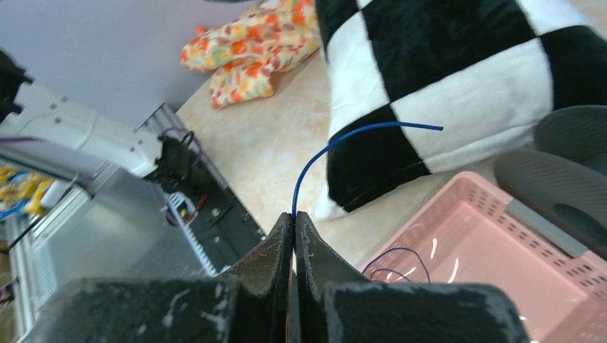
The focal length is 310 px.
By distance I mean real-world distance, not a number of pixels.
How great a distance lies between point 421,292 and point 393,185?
0.451 meters

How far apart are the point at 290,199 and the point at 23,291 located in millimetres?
743

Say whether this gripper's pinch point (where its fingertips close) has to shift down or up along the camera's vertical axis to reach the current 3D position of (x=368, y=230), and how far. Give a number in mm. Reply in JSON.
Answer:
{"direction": "down", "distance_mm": 69}

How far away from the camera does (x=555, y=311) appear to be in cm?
36.3

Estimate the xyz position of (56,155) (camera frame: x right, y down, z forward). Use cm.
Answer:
(-59.2, -4.4, 73.2)

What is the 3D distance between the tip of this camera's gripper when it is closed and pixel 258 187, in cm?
46.3

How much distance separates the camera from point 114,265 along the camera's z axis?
2.207 ft

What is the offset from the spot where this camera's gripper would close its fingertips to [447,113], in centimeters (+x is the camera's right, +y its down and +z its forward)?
(16.9, -8.9, 20.7)

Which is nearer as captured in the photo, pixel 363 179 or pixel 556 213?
pixel 556 213

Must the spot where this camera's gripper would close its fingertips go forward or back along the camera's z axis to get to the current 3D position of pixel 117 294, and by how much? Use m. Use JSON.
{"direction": "back", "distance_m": 0.117}

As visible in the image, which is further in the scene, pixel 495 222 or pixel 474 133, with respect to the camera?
pixel 495 222

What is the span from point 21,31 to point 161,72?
0.262 meters

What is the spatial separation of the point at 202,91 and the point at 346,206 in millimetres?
508

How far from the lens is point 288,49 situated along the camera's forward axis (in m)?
0.638

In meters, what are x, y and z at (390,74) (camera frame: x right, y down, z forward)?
(0.105, -0.120, 0.373)

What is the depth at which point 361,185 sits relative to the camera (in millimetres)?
461

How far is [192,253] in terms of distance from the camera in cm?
60.1

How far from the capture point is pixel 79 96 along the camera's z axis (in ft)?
2.252

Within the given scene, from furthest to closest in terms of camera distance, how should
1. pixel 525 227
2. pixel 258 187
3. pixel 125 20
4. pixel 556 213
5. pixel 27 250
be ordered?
pixel 27 250 → pixel 125 20 → pixel 258 187 → pixel 525 227 → pixel 556 213

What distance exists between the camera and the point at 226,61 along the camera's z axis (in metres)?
0.708

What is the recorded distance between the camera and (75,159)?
0.766 metres

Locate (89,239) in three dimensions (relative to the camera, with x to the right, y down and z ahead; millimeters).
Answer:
(-514, 159, 736)

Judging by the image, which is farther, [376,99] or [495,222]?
[495,222]

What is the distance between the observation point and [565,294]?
365 mm

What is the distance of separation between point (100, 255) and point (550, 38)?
877mm

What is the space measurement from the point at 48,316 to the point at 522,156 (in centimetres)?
36.1

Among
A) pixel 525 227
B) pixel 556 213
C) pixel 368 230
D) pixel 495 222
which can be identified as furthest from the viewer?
pixel 368 230
